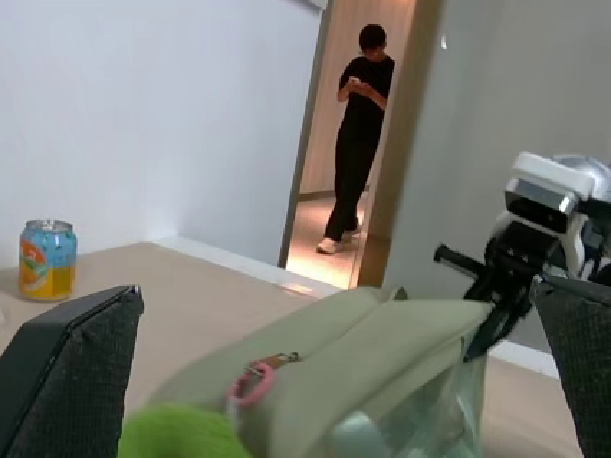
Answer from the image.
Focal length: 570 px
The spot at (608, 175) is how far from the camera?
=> about 38 centimetres
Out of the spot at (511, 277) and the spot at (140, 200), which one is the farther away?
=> the spot at (140, 200)
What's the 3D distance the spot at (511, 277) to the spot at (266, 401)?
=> about 22 centimetres
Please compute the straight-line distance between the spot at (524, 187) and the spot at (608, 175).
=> about 7 centimetres
